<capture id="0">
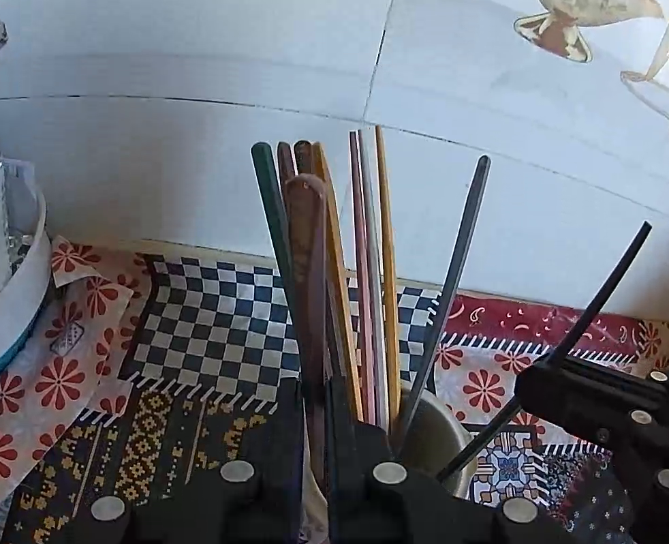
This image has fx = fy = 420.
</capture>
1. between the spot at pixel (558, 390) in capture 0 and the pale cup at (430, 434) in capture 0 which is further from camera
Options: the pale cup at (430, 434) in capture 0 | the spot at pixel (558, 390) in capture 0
the pale cup at (430, 434) in capture 0
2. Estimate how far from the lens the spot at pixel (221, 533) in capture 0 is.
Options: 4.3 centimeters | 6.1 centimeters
6.1 centimeters
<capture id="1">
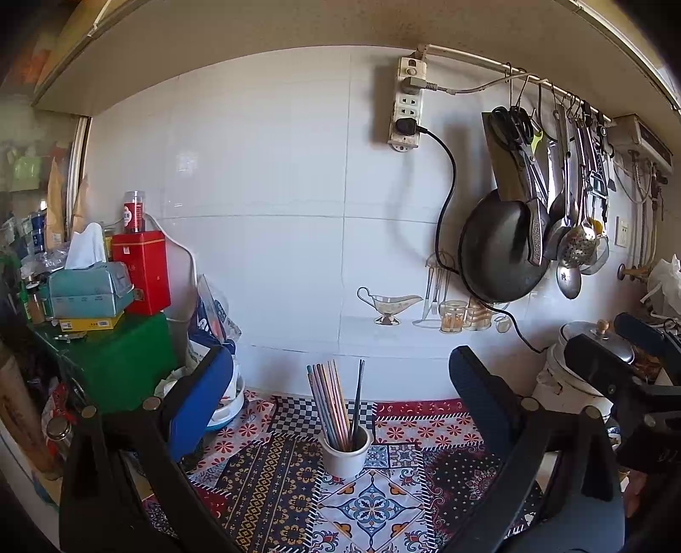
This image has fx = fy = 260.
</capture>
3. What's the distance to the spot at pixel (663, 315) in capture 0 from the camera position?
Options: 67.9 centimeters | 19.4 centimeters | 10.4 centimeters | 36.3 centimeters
36.3 centimeters
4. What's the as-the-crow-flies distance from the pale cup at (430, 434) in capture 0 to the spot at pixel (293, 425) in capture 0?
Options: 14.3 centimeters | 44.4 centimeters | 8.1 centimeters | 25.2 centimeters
14.3 centimeters
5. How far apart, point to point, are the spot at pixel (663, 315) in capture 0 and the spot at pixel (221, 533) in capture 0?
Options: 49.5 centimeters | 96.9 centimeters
49.5 centimeters
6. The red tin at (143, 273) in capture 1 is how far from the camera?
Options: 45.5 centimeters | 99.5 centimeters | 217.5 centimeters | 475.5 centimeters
45.5 centimeters
